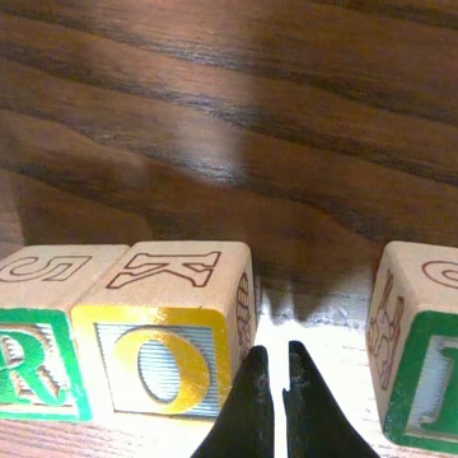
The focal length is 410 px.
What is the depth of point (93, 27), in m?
0.09
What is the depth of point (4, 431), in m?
0.13
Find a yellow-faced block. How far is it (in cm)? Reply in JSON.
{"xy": [163, 319], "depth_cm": 7.3}
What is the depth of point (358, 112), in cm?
8.6
